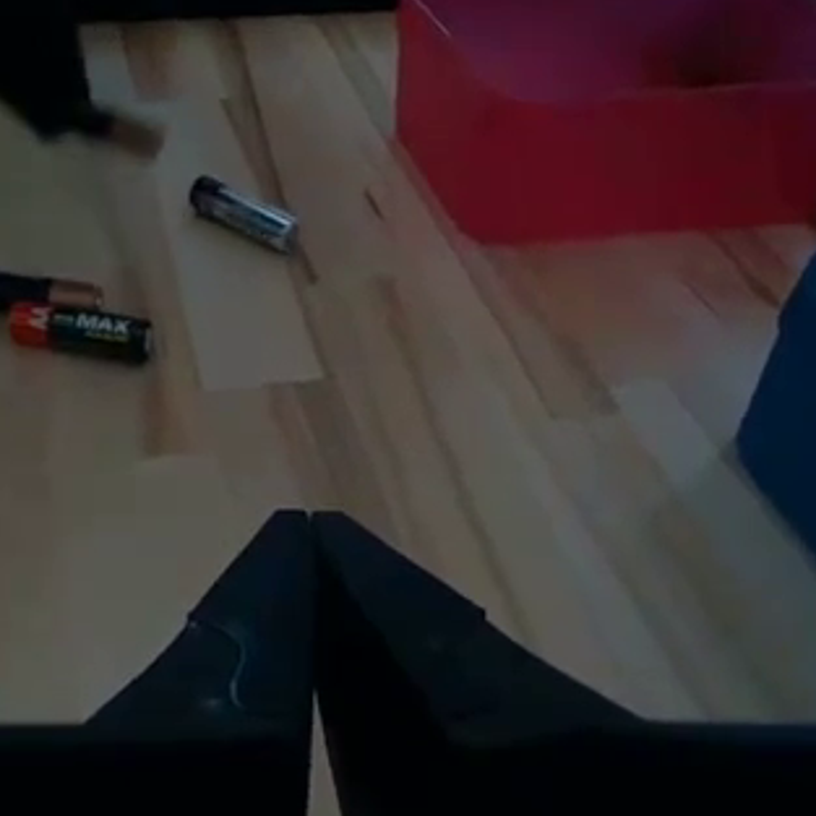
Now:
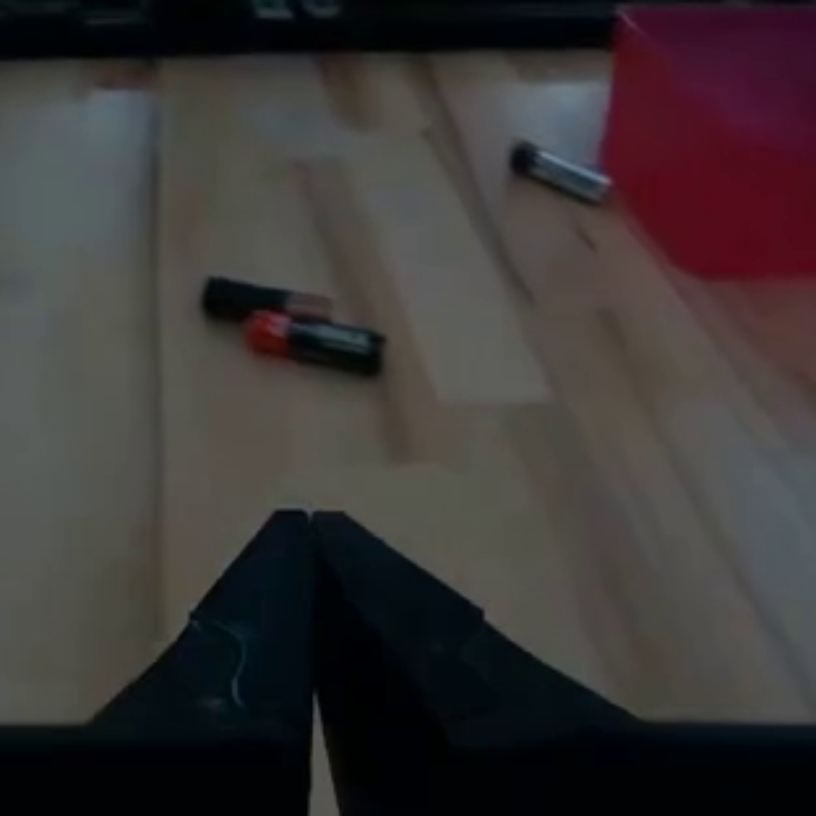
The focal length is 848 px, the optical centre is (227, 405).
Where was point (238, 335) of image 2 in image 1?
[3, 329]
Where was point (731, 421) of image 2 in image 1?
[493, 387]
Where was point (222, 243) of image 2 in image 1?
[0, 231]
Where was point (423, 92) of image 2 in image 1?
[227, 60]
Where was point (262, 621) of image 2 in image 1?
on the gripper
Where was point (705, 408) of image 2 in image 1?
[470, 375]
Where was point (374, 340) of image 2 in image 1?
[137, 326]
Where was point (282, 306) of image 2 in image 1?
[46, 296]
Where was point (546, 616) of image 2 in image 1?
hidden
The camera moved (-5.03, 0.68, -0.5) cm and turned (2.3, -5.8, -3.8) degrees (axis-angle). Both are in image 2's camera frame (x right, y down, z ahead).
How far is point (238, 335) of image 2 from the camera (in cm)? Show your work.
Match in image 1: (3, 329)
Lens distortion: small
Without the rotation = (3, 329) rotated by (-2.3, 5.8, 3.8) degrees = (97, 353)
Parallax in x = 97 − 238 = -141 px
Pixels from centre = 97 − 227 = -130 px
Depth = (focal length × move right − pixels from centre × move ahead) ÷ parallax = (848 × (-5.03) − (-130) × (-0.5)) ÷ (-141) = (-4265.44 − 65) ÷ (-141) = -4330.44 ÷ (-141) = 30.7 cm
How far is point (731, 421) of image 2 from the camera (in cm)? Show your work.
Match in image 1: (493, 387)
Lens distortion: small
Without the rotation = (493, 387) rotated by (-2.3, 5.8, 3.8) degrees = (590, 442)
Parallax in x = 590 − 731 = -141 px
Pixels from centre = 590 − 227 = 363 px
Depth = (focal length × move right − pixels from centre × move ahead) ÷ parallax = (848 × (-5.03) − 363 × (-0.5)) ÷ (-141) = (-4265.44 − (-181.5)) ÷ (-141) = -4083.94 ÷ (-141) = 29.0 cm
